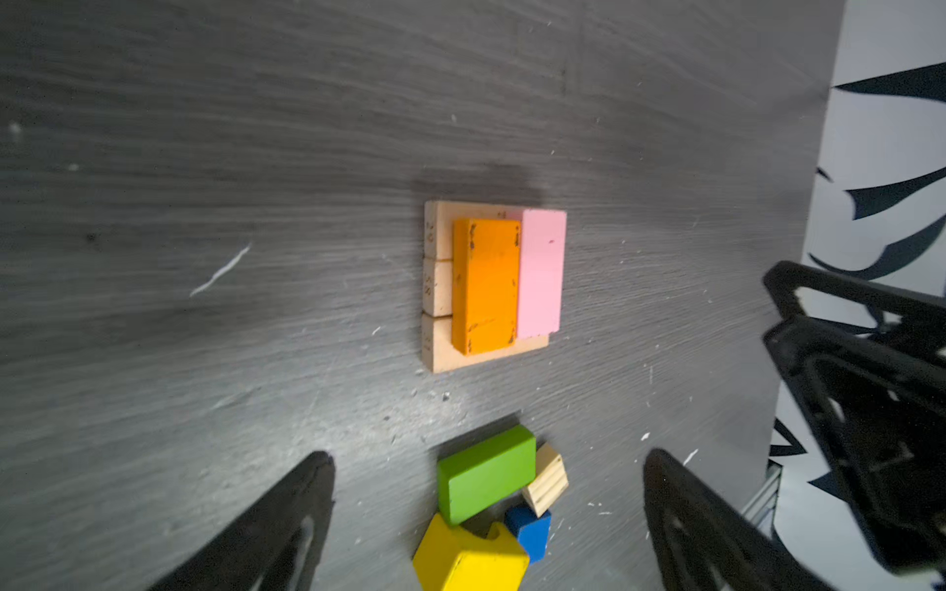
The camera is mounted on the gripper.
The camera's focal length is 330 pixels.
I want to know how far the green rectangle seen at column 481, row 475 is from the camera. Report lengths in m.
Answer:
0.184 m.
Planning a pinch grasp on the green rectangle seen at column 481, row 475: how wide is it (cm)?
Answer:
3.4 cm.
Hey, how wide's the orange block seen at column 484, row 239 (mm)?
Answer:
31 mm.
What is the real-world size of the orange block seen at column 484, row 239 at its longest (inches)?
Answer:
2.2 in.
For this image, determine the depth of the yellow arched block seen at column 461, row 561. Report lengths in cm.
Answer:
16.7 cm.
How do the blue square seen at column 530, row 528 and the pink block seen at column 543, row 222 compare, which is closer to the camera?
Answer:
The pink block.
